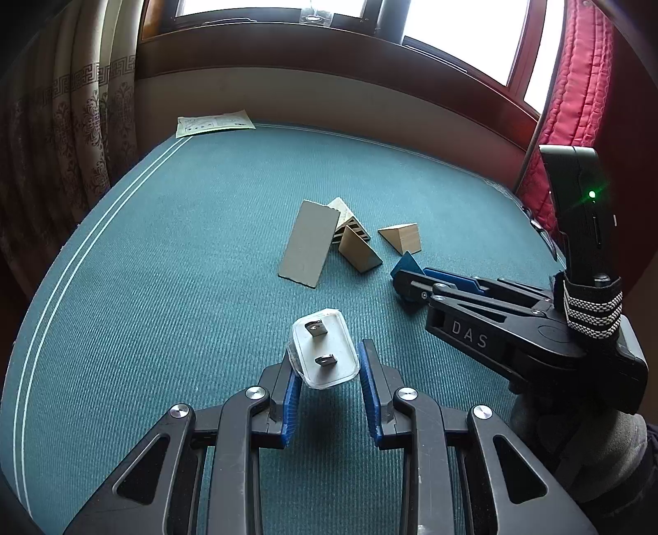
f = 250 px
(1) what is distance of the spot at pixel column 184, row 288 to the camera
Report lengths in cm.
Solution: 15.7 cm
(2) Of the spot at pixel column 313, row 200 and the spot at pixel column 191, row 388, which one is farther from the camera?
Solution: the spot at pixel column 313, row 200
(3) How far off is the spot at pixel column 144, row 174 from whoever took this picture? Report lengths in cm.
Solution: 24.1 cm
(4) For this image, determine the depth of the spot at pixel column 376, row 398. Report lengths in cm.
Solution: 7.8 cm
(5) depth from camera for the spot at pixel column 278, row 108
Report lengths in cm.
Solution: 44.7 cm
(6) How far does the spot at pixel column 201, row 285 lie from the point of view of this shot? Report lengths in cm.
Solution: 16.2 cm
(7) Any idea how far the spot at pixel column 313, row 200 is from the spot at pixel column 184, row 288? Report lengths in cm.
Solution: 16.1 cm
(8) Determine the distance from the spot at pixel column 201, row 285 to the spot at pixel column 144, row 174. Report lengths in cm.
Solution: 21.6 cm
